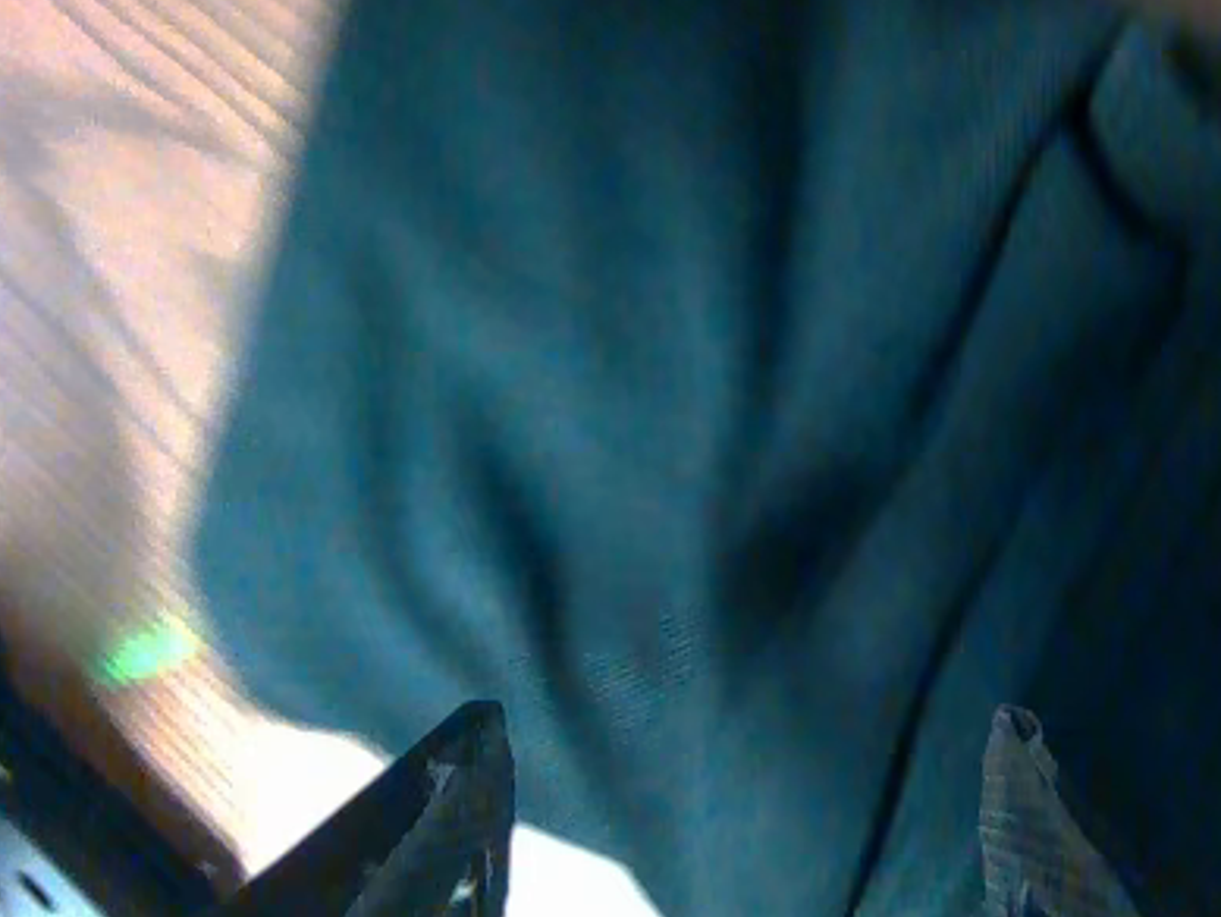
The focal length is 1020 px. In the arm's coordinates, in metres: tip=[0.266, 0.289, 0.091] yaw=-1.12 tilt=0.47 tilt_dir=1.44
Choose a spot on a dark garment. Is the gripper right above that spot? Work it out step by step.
Dark garment: pixel (861, 394)
Where the gripper would land: (950, 533)
Offset right in the image ≈ -0.017 m
Offset up in the image ≈ 0.023 m
Image right, in the arm's axes = (cos(yaw), sin(yaw)) = (cos(-1.12), sin(-1.12)) = (0.436, -0.900)
Image up, in the arm's axes = (-sin(yaw), cos(yaw)) = (0.900, 0.436)
Move = offset right × image right + offset up × image up = -0.017 × (0.436, -0.900) + 0.023 × (0.900, 0.436) = (0.013, 0.025) m
Goal = tip + move = (0.266, 0.289) + (0.013, 0.025) = (0.279, 0.314) m
Length of the move = √(0.013² + 0.025²) = 0.028 m
Lined up (within 0.02 m)? 0.028 ≥ 0.02, so no
